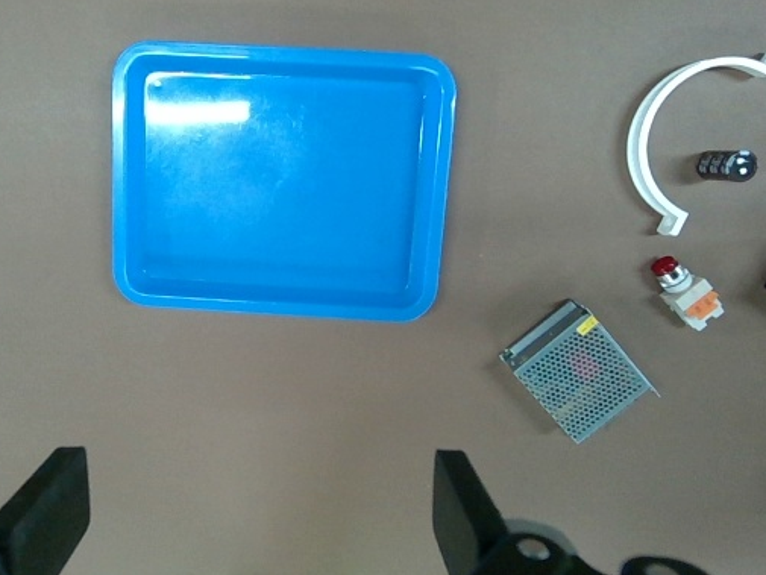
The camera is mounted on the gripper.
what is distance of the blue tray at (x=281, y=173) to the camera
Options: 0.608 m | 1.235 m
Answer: 0.608 m
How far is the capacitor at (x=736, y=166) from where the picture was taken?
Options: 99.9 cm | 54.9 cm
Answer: 54.9 cm
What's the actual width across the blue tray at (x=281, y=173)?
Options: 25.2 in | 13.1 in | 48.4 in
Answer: 13.1 in
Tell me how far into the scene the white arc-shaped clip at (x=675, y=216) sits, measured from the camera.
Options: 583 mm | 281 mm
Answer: 583 mm
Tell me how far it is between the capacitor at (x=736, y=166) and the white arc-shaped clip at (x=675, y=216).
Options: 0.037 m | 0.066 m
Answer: 0.066 m
